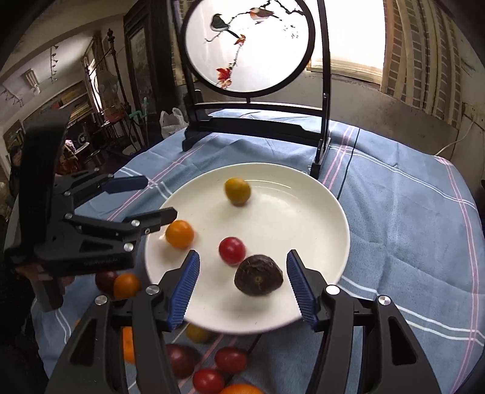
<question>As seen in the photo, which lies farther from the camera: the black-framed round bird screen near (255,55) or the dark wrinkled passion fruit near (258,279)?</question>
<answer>The black-framed round bird screen.</answer>
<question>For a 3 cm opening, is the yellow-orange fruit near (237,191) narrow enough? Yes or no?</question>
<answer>No.</answer>
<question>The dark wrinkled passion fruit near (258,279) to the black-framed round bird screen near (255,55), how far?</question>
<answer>Around 38.7 cm.</answer>
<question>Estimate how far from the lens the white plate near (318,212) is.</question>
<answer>Around 24.0 cm.</answer>
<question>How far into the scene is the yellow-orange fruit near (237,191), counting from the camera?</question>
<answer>Around 26.6 cm.</answer>
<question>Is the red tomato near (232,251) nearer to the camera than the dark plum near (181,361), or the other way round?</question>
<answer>The dark plum.</answer>
